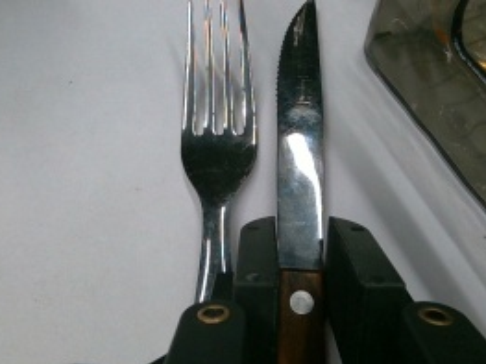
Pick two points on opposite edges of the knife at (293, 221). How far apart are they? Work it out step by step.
Real span ~ 1.0 cm
Opposite edges: (278, 221), (322, 221)
Span in the image = 322 - 278 = 44 px
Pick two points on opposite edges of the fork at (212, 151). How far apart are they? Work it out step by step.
Real span ~ 2.3 cm
Opposite edges: (182, 151), (255, 151)
Span in the image = 255 - 182 = 73 px
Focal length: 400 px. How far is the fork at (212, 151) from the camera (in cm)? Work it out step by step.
Distance from the camera = focal length * real span / span in the image = 400 * 2.3 / 73 = 12.6 cm
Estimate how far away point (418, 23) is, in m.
0.111
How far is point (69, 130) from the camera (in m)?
0.133
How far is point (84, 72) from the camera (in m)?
0.143
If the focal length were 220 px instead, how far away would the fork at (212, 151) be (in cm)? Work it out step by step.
Distance from the camera = focal length * real span / span in the image = 220 * 2.3 / 73 = 6.9 cm
